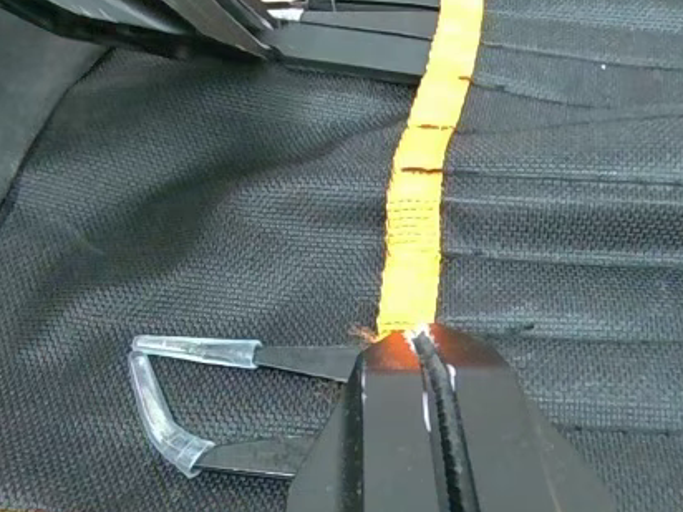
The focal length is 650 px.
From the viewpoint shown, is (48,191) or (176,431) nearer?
(176,431)

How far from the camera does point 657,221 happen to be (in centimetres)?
11.1

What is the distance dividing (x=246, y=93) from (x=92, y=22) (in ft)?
0.110

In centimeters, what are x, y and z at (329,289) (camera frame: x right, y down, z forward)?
(-0.2, 0.6, 11.9)

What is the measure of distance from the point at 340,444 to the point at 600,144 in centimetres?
8.2

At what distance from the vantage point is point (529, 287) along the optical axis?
11.2 centimetres

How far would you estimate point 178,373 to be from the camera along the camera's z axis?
112 mm

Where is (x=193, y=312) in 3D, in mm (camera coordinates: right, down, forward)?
(-27, 10, 119)

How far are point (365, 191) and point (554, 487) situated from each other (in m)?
0.078

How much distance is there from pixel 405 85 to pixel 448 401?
0.307 feet

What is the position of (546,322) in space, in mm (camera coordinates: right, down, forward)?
(35, 11, 108)

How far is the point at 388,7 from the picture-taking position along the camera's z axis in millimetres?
160

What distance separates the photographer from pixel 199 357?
4.43 inches

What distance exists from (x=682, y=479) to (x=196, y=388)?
0.077m

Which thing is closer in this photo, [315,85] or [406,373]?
[406,373]

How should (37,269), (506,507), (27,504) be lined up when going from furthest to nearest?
(37,269) → (27,504) → (506,507)

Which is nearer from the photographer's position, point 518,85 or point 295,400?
point 295,400

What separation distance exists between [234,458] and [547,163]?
0.075m

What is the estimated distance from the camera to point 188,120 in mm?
144

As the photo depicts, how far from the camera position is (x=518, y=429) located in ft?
0.218

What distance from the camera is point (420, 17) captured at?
0.156 meters

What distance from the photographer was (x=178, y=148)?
140 mm

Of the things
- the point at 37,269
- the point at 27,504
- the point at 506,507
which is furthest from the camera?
the point at 37,269
